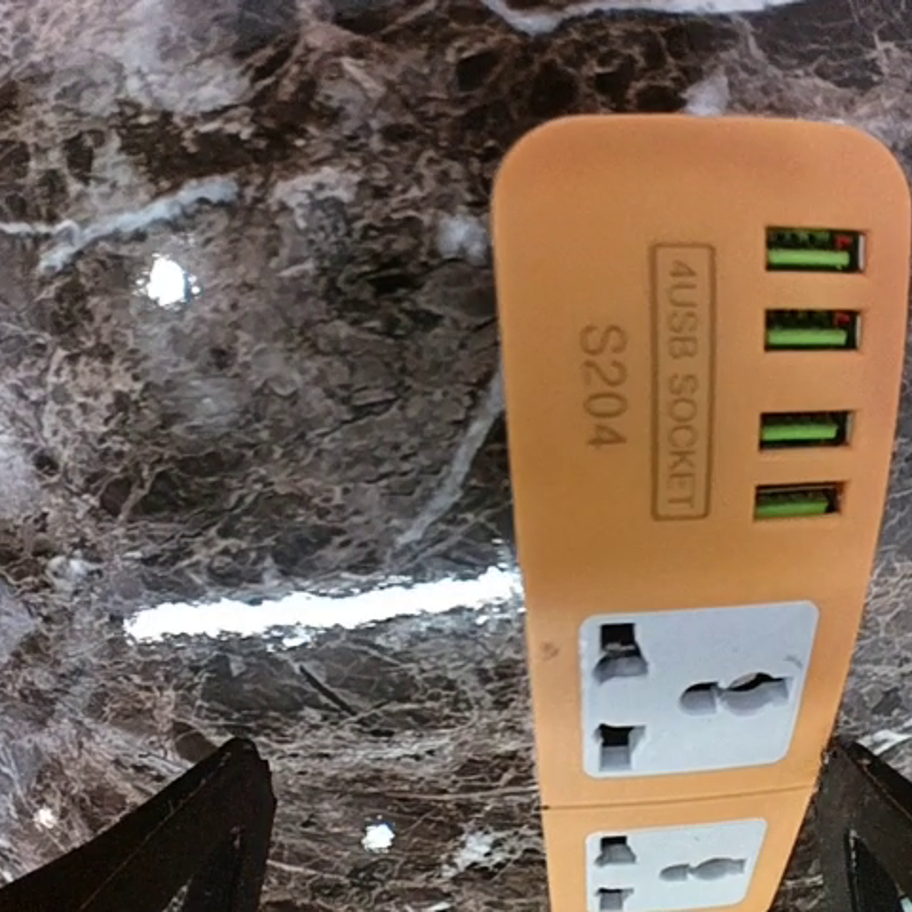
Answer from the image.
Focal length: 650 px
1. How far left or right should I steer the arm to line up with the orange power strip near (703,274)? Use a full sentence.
Lining my fingers up with the orange power strip takes a sideways move of 0.7 inches right.
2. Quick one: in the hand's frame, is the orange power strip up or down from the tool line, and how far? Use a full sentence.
In the eye-in-hand camera, the up/down gap between the gripper's aim and the orange power strip is 3.0 inches up.
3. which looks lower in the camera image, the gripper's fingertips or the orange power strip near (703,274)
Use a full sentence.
The gripper's fingertips are lower in the camera image.
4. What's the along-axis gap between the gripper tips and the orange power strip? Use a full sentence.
The along-axis distance from the fingertips to the orange power strip works out to 0.3 inches.
